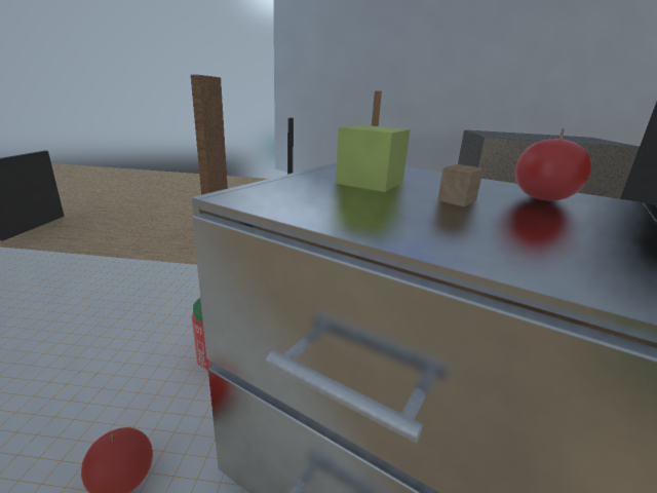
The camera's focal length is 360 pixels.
Camera distance of the cube at <372, 156>?
A. 37.1 centimetres
B. 71.8 centimetres
A
Camera distance of point <253, 449>?
A. 78.7 centimetres
B. 37.7 centimetres
C. 18.1 centimetres
B
Camera distance of point <645, 194>?
A. 678.7 centimetres
B. 153.1 centimetres
C. 72.7 centimetres
D. 322.4 centimetres
C
